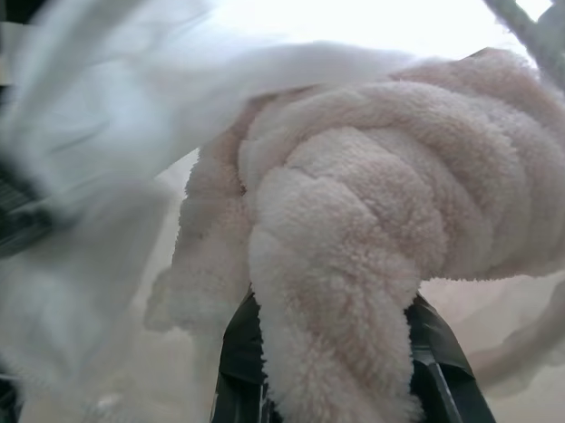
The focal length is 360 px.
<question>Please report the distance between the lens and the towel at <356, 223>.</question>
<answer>5.6 cm</answer>
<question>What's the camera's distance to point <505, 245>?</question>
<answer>7.1 cm</answer>
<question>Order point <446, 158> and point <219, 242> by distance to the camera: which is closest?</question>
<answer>point <446, 158></answer>
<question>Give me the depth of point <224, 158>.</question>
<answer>10.5 cm</answer>
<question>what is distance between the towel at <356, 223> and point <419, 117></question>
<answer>2.4 cm</answer>
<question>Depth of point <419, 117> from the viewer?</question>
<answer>6.4 cm</answer>
